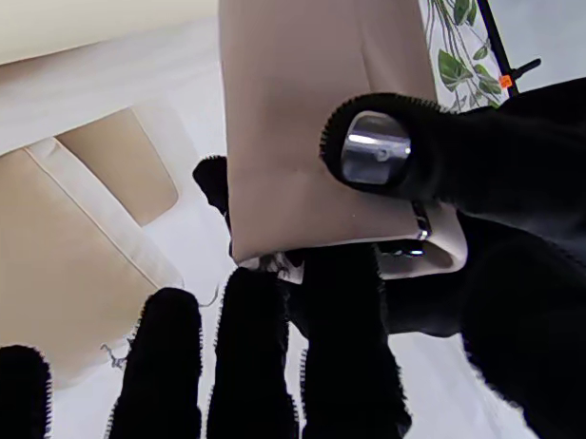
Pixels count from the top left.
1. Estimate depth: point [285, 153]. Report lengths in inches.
approximately 5.1 inches
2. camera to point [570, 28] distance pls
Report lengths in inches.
approximately 39.3 inches
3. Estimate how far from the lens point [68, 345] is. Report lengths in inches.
approximately 17.8 inches
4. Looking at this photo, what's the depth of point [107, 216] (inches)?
approximately 19.7 inches
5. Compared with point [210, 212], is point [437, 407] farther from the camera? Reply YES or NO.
YES
